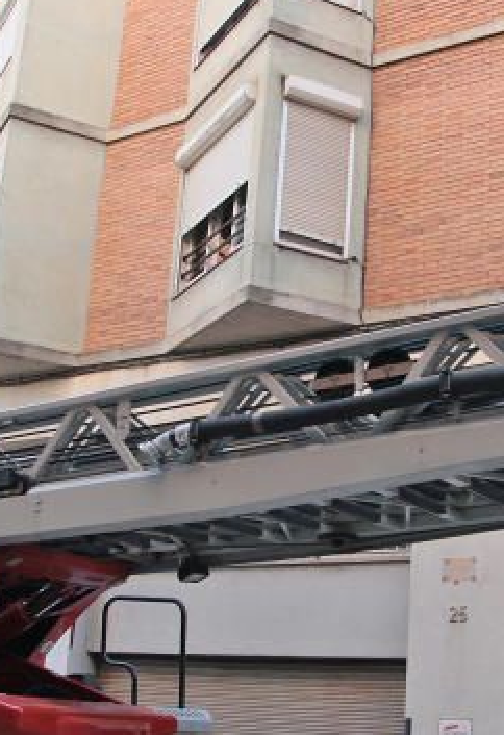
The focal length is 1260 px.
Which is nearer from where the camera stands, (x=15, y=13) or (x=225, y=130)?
(x=225, y=130)

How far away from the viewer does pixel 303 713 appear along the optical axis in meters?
13.4

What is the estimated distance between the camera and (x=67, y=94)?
55.6 feet

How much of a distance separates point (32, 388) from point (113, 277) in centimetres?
174

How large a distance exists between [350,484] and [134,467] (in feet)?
4.37

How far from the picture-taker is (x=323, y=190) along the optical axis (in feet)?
45.9

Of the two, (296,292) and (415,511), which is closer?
(415,511)

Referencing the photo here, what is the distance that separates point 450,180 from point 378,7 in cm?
274

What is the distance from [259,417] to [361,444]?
0.51 m

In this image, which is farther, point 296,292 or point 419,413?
point 296,292

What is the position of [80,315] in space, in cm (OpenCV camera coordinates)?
(-217, -66, 1608)

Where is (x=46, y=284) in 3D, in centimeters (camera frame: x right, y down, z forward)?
(-257, -104, 1598)

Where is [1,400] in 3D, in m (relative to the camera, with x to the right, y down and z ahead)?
(-3.20, 0.43, 16.21)

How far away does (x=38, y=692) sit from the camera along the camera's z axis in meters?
6.64

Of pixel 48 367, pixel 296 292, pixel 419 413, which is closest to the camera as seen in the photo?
pixel 419 413

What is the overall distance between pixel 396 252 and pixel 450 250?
677 millimetres

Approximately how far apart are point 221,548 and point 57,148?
11.2 meters

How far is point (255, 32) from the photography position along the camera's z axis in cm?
1444

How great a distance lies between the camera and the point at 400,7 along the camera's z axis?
1472cm

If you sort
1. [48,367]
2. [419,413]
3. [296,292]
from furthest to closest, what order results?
[48,367], [296,292], [419,413]

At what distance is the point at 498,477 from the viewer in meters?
5.09

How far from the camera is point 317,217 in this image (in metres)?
13.9

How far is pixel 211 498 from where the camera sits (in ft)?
18.7
